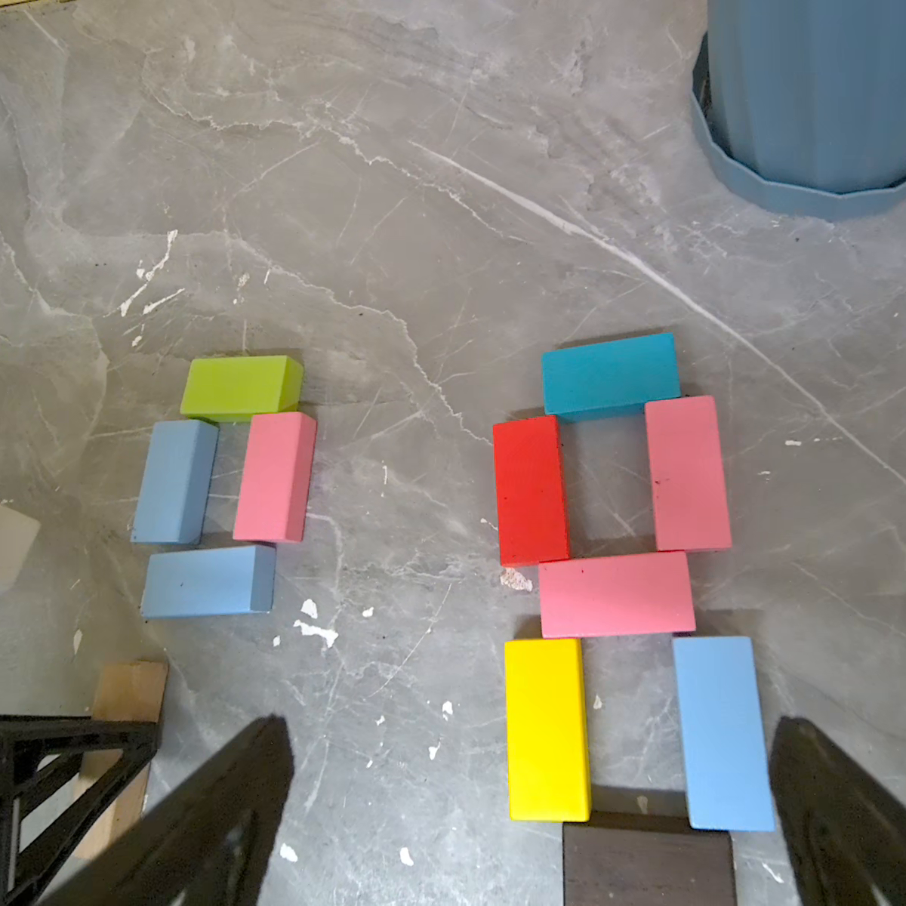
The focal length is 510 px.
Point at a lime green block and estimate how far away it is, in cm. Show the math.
Location: (239, 388)
Edge pixels: (184, 391), (300, 386)
Size in pixels = sqrt((300 - 184)**2 + (391 - 386)**2) = 116 px
Real size ~ 6.4 cm
Depth = focal length * real size / size in pixels = 510 * 6.4 / 116 = 28.1 cm
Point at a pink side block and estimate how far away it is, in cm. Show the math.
Location: (682, 429)
Edge pixels: (681, 398), (694, 551)
Size in pixels = sqrt((694 - 681)**2 + (551 - 398)**2) = 154 px
Real size ~ 5.9 cm
Depth = focal length * real size / size in pixels = 510 * 5.9 / 154 = 19.5 cm
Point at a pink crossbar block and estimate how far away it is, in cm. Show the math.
Location: (606, 596)
Edge pixels: (540, 599), (690, 591)
Size in pixels = sqrt((690 - 540)**2 + (599 - 591)**2) = 150 px
Real size ~ 5.9 cm
Depth = focal length * real size / size in pixels = 510 * 5.9 / 150 = 20.1 cm
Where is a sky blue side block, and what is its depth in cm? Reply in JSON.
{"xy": [722, 734], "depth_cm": 18.4}
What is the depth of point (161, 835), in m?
0.067
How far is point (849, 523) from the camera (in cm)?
20.6
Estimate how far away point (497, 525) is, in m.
0.235
